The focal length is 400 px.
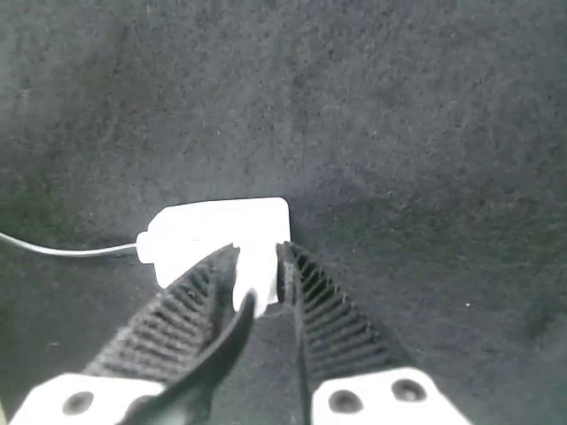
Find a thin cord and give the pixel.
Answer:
[66,253]

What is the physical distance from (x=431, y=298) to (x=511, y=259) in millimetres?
31

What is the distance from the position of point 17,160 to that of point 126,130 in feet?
0.144

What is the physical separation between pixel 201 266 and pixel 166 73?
6.8 cm

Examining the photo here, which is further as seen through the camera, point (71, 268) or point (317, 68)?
point (71, 268)

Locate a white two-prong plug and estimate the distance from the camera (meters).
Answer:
[217,230], 0.134 meters

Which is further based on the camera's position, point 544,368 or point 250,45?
point 544,368

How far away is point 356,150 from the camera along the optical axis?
138 millimetres

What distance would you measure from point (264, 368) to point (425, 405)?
10.1 centimetres

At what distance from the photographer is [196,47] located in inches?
5.26

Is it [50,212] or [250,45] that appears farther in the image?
[50,212]

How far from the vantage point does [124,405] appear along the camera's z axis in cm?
7.2

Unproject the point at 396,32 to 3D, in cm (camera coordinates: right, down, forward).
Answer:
(3.7, -5.5, 12.7)

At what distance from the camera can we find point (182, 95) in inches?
5.43

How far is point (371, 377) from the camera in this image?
8.0 cm

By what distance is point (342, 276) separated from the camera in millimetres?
151

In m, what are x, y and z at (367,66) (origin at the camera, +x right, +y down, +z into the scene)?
(0.029, -0.045, 0.131)

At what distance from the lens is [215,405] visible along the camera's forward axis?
17.2 centimetres

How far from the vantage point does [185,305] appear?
99mm
